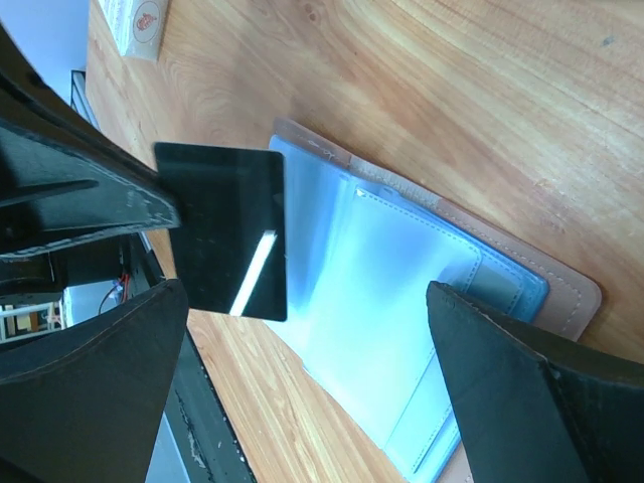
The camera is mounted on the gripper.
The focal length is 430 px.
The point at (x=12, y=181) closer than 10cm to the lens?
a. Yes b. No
b. No
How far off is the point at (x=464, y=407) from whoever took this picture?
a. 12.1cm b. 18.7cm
a. 12.1cm
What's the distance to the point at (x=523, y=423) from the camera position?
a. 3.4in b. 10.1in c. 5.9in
a. 3.4in
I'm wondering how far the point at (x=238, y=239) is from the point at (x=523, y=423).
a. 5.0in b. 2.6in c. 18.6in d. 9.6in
a. 5.0in
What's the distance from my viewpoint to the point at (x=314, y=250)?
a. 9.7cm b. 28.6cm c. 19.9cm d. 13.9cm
c. 19.9cm
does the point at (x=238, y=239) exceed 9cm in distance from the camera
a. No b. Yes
b. Yes
